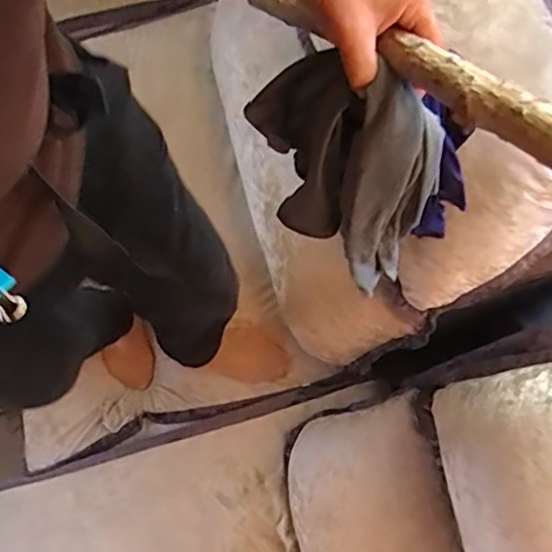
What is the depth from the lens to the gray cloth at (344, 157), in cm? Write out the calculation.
Opposite edges: (265, 85), (420, 221)
True size parallel to the image plane ≈ 17.3 cm
Size in pixels = √((420 − 265)² + (221 − 85)²) = 206 px
Focal length ≈ 610 px
Distance = focal length × true size / size in pixels = 610 × 17.3 / 206 = 51.2 cm
